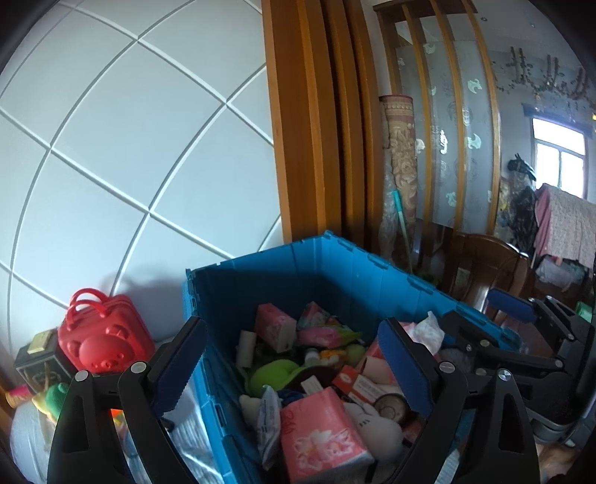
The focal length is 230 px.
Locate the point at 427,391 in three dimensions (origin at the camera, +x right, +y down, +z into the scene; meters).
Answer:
(0.047, 0.049, 0.061)

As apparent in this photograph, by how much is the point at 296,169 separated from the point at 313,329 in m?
0.48

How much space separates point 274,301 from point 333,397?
402 mm

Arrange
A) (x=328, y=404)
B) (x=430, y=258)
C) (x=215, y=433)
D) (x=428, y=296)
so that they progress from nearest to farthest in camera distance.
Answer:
(x=215, y=433), (x=328, y=404), (x=428, y=296), (x=430, y=258)

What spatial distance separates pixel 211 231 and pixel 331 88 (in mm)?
624

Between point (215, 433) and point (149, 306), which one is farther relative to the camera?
point (149, 306)

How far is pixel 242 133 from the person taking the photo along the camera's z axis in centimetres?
65.6

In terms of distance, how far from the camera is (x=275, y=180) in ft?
2.57

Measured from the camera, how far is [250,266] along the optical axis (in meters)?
0.56

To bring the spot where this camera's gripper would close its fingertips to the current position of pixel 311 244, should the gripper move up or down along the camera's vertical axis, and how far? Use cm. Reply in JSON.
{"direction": "up", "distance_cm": 6.2}

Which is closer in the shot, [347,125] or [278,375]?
[278,375]

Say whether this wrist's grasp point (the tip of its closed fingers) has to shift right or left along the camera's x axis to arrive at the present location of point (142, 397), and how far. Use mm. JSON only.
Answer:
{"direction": "left", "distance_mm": 50}

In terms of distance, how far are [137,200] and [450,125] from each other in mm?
1467

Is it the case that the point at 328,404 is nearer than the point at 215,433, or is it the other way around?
the point at 215,433

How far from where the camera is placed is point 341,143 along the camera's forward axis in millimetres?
744

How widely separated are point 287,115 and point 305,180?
222mm

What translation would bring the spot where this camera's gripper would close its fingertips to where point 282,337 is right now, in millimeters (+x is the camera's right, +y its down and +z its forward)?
(-27, 163, 395)

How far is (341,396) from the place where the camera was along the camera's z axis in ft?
1.01

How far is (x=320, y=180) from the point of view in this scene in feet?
2.41

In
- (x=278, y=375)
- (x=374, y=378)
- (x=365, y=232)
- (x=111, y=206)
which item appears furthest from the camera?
(x=365, y=232)

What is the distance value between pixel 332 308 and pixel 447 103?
1247mm

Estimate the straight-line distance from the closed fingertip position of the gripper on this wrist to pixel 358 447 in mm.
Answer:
162

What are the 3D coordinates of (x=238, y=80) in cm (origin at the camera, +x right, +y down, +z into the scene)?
(-18.2, -56.7, 57.4)

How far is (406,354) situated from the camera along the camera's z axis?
0.08 meters

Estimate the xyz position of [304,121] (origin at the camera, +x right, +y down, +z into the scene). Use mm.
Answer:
(33, -426, 649)

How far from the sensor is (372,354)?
36.3cm

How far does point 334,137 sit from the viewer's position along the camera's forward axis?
688mm
